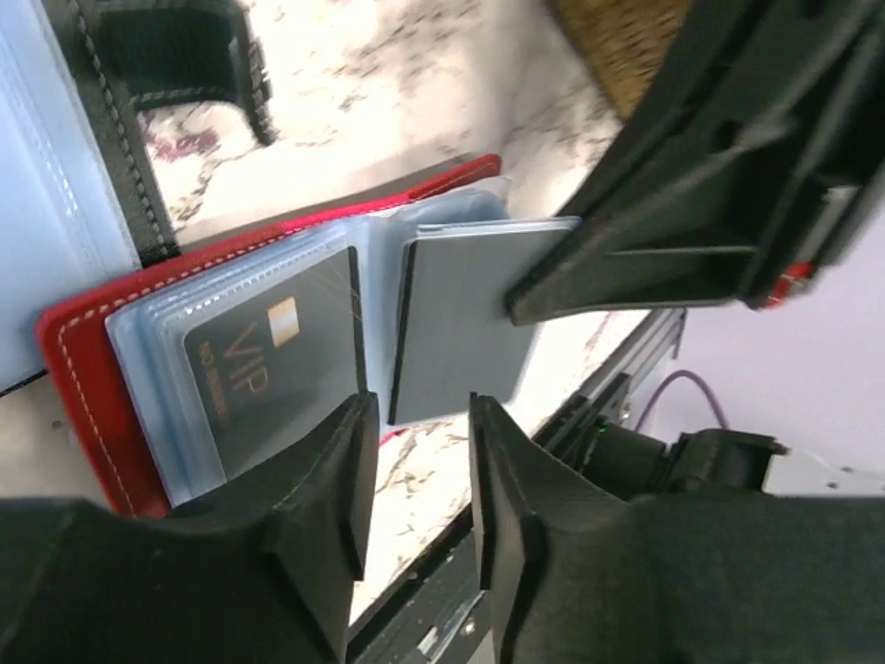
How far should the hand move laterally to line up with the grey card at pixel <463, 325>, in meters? 0.012 m right
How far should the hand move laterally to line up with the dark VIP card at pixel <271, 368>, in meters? 0.038 m left
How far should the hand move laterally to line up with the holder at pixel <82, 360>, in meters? 0.064 m left
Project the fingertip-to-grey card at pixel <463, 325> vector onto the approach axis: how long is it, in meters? around 0.041 m
